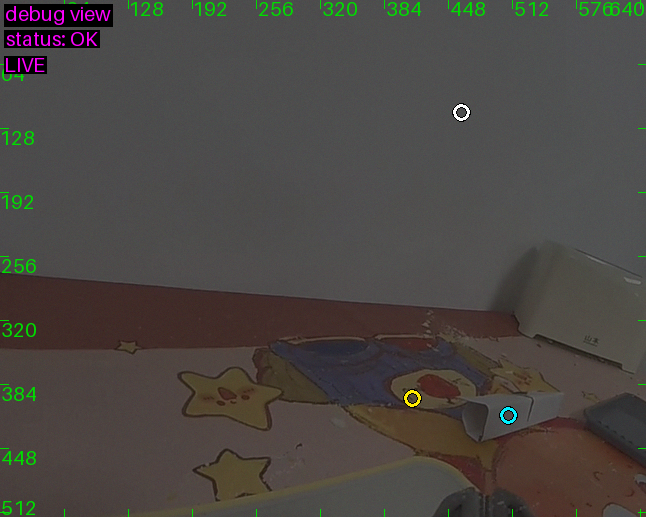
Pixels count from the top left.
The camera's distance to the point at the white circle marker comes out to 44.9 cm.
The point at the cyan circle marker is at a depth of 24.0 cm.
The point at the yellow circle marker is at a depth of 27.8 cm.
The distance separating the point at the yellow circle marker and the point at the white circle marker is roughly 35.2 cm.
